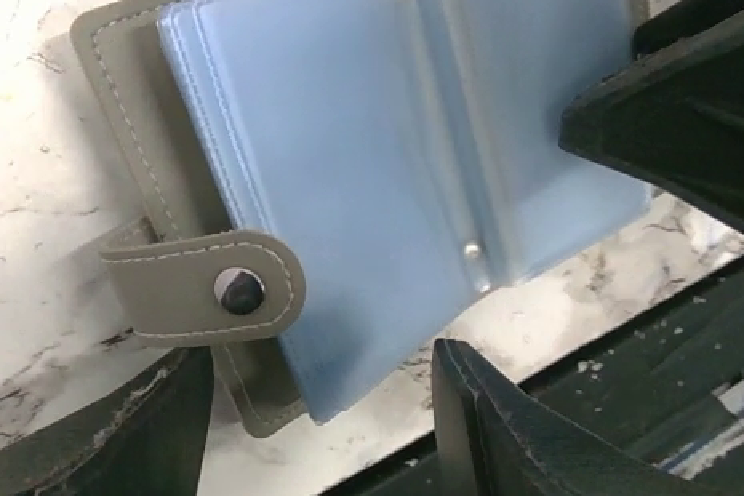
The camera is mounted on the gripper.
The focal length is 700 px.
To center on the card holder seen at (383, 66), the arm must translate right.
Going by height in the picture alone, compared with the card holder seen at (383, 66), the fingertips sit lower.
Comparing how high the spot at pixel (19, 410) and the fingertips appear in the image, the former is lower.
